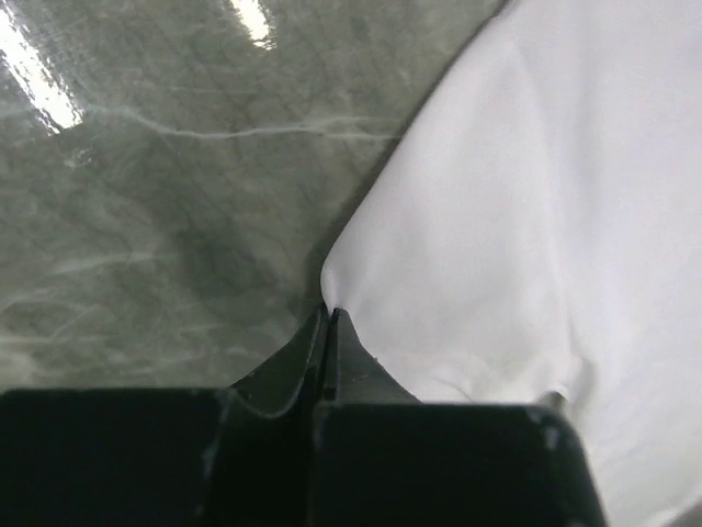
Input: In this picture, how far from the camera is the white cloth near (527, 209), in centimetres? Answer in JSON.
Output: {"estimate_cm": 17.9}
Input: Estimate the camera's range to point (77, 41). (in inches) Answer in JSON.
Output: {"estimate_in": 4.1}
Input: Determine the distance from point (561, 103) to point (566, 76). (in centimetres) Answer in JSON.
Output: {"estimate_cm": 1.0}
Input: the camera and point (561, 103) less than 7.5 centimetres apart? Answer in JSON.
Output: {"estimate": false}
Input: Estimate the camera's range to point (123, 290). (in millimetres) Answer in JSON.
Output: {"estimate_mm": 135}
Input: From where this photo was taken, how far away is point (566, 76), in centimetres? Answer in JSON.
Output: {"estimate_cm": 15.9}
